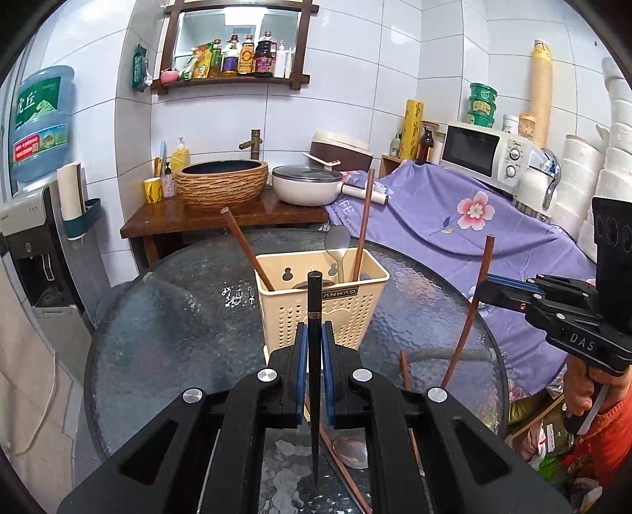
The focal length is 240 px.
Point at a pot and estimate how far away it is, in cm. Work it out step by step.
Position in the image: (308, 186)
Endpoints: (272, 185), (359, 187)
Size in pixels = √((359 − 272)² + (187 − 185)²) = 87 px
Real size ≈ 33.0 cm
Distance = focal length × real size ÷ size in pixels = 240 × 33.0 ÷ 87 = 91.0 cm
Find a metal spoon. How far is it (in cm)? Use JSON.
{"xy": [339, 238], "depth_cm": 29.0}
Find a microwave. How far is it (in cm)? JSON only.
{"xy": [492, 155], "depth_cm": 71.2}
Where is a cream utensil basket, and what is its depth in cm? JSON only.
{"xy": [350, 304], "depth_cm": 26.3}
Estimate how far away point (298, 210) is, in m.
0.888
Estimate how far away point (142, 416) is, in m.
0.208
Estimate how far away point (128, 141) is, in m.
0.649
